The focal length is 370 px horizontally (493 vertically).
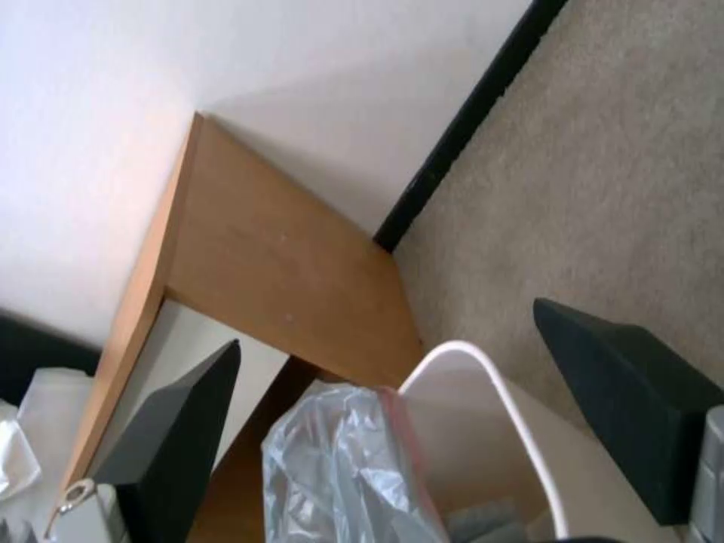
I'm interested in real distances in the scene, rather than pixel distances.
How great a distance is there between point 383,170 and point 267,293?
1.147 ft

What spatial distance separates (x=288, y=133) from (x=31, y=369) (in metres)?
0.598

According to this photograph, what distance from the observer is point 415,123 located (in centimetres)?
68.0

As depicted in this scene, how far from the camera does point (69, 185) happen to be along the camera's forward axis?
1.957ft

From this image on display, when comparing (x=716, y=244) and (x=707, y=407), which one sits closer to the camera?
(x=707, y=407)

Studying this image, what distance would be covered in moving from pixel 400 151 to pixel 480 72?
17.9cm

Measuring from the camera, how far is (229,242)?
45.5 centimetres

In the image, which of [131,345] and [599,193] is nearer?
[131,345]

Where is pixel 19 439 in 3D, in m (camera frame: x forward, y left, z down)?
(0.573, 0.546, 0.193)

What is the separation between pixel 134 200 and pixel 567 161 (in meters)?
0.719

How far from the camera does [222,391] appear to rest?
11.4 centimetres

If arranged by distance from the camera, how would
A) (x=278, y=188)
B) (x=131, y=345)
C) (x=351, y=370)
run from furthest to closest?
(x=278, y=188) → (x=351, y=370) → (x=131, y=345)

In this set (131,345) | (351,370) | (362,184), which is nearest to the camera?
(131,345)

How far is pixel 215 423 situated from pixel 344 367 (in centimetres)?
37.3

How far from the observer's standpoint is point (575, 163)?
1.775 ft

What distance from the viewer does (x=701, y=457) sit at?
71mm

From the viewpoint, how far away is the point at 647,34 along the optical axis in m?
0.506

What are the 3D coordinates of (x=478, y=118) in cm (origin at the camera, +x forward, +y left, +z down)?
(69.4, -22.2, -22.8)

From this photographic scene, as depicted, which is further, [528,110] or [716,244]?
[528,110]

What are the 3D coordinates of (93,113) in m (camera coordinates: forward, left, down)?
(0.554, 0.416, -0.190)

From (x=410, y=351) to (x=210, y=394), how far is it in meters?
0.533

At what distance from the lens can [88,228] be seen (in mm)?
640

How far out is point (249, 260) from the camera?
0.463 metres
